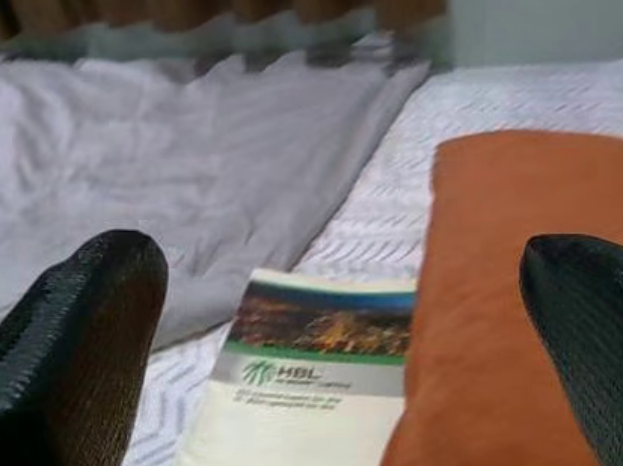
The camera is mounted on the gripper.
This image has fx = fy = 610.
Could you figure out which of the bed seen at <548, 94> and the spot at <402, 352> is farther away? bed seen at <548, 94>
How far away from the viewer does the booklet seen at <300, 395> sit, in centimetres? 47.1
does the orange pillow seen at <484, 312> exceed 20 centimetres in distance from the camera yep
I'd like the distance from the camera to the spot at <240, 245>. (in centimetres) 64.1
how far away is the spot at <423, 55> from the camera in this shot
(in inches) 42.0
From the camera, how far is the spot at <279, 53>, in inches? 46.0
